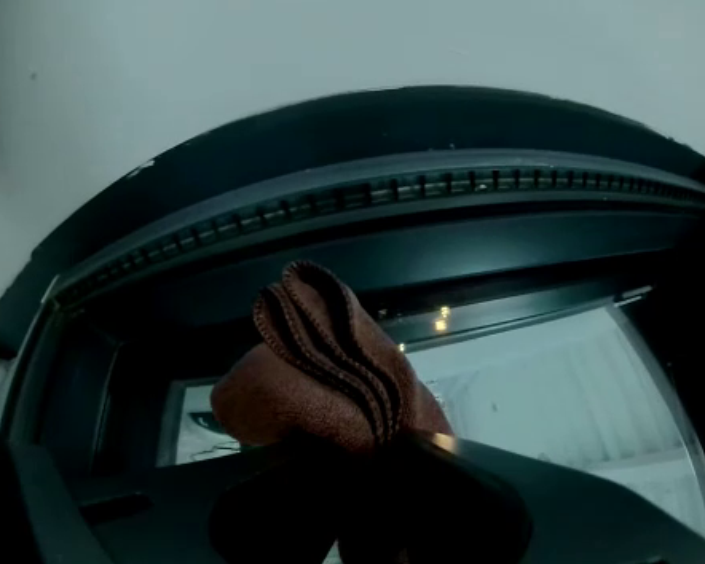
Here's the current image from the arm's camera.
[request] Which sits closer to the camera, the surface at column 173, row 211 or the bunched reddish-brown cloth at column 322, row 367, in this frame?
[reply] The bunched reddish-brown cloth at column 322, row 367.
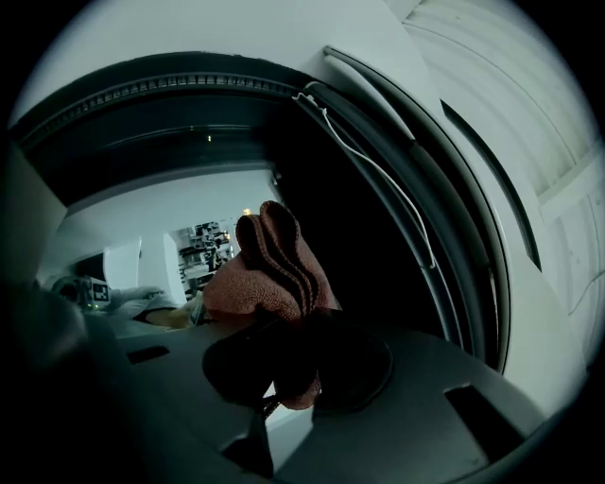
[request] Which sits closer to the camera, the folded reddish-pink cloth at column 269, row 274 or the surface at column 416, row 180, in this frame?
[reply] The folded reddish-pink cloth at column 269, row 274.
